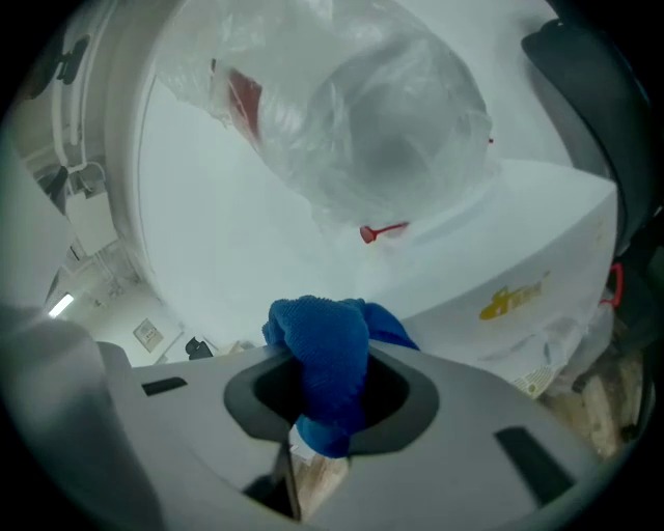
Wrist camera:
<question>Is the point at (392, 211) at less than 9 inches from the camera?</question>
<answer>Yes</answer>
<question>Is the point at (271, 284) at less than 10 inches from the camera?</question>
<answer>No</answer>
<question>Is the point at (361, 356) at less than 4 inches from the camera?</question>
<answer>Yes</answer>
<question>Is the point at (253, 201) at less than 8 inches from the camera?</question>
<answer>No</answer>
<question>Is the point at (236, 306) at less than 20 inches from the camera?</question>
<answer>No</answer>
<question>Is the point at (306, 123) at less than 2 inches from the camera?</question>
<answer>No</answer>
